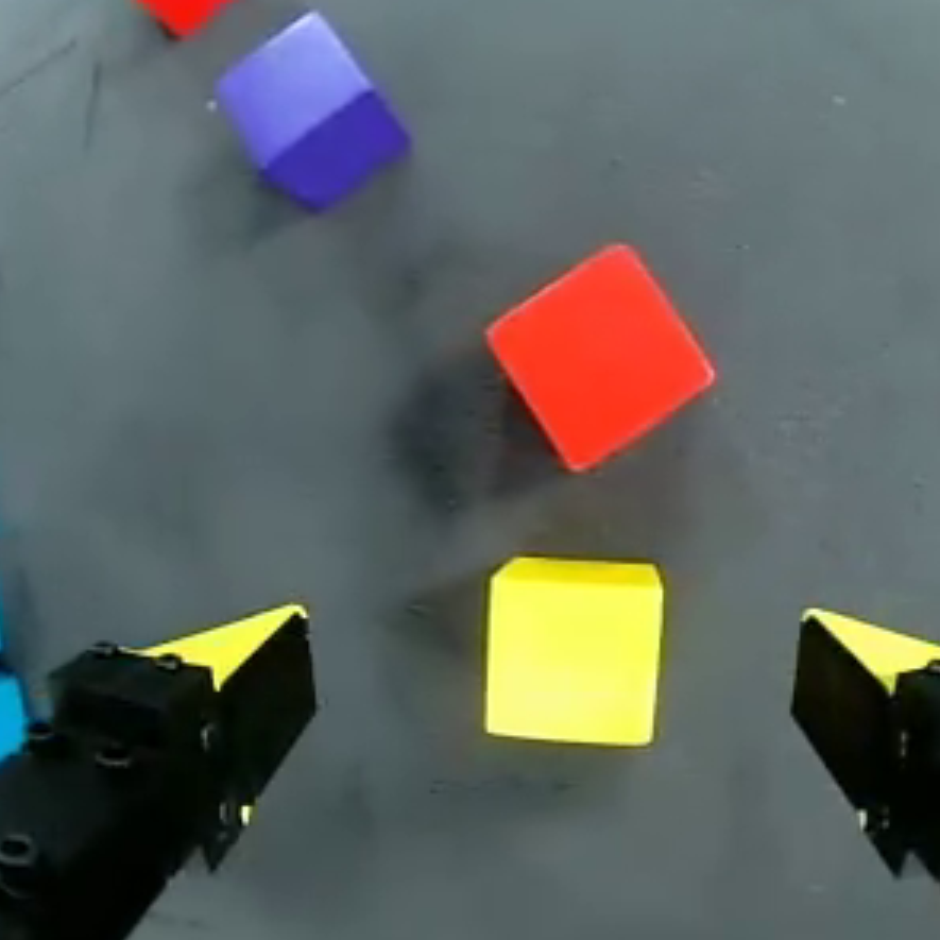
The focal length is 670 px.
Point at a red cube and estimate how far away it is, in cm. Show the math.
Pixel: (600, 358)
Edge pixels: (551, 284), (649, 430)
Apparent span = sqrt((649 - 551)^2 + (430 - 284)^2) = 176 px
Physical span: about 3.0 cm
Depth = focal length * physical span / apparent span = 670 * 3.0 / 176 = 11.4 cm
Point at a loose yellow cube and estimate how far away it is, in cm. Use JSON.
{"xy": [581, 610], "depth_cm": 10.9}
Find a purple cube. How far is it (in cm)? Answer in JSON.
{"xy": [313, 109], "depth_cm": 12.6}
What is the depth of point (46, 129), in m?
0.174
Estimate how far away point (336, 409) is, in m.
0.150
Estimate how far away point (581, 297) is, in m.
0.115
